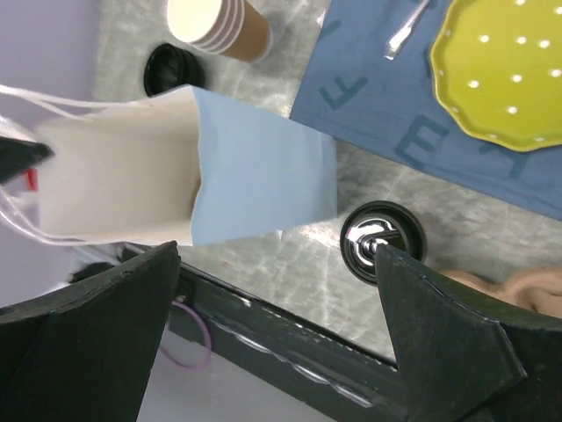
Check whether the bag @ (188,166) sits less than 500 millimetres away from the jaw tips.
Yes.
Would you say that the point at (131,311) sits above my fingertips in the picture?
No.
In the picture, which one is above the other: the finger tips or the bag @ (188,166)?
The bag @ (188,166).
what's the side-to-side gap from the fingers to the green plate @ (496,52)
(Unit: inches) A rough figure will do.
9 inches to the right.
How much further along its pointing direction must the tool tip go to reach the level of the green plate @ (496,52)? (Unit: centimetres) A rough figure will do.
28 centimetres.
